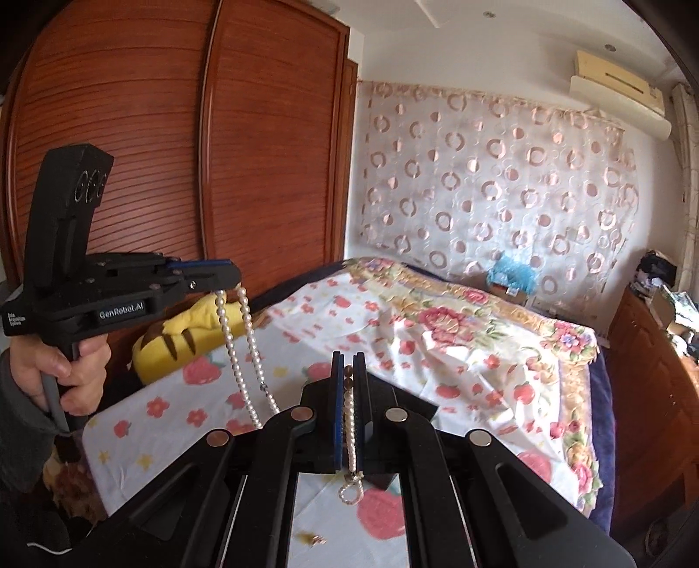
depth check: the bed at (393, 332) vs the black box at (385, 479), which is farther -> the bed
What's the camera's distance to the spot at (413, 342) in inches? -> approx. 38.0 inches
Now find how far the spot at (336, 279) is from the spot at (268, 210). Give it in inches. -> approx. 17.8 inches
